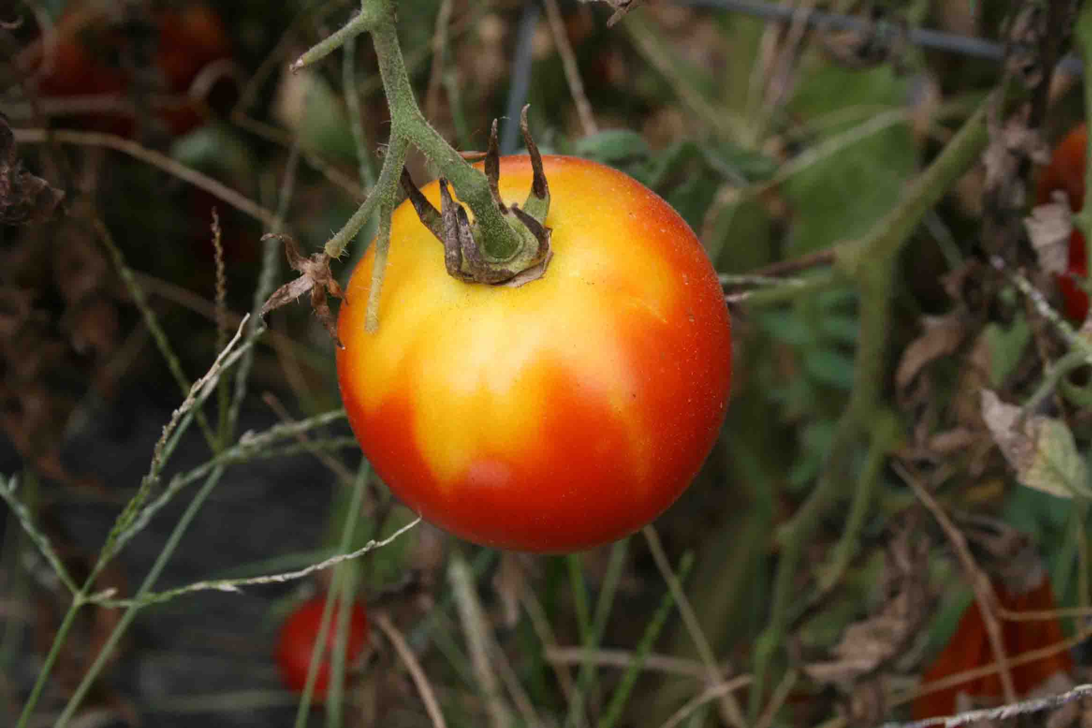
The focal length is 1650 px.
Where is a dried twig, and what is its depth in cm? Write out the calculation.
Location: (151, 159)
Endpoints: (15, 129), (275, 216)
Apparent size = √((275 - 15)² + (216 - 129)²) = 274 px
True size ≈ 6.8 cm
Distance = focal length × true size / apparent size = 1650 × 6.8 / 274 = 40.9 cm
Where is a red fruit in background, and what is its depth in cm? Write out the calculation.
Location: (983, 654)
Endpoints: (913, 715), (1056, 606)
Apparent size = √((1056 - 913)² + (715 - 606)²) = 180 px
True size ≈ 4.2 cm
Distance = focal length × true size / apparent size = 1650 × 4.2 / 180 = 38.5 cm
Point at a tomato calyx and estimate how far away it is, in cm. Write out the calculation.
Location: (471, 235)
Endpoints: (444, 265), (545, 173)
Apparent size = √((545 - 444)² + (265 - 173)²) = 137 px
True size ≈ 2.4 cm
Distance = focal length × true size / apparent size = 1650 × 2.4 / 137 = 28.9 cm
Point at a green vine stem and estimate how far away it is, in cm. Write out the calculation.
Location: (866, 374)
Endpoints: (748, 710), (988, 99)
Apparent size = √((988 - 748)² + (710 - 99)²) = 656 px
True size ≈ 15.7 cm
Distance = focal length × true size / apparent size = 1650 × 15.7 / 656 = 39.5 cm
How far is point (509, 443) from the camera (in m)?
0.283
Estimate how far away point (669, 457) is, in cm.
29.2
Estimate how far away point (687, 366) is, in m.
0.290
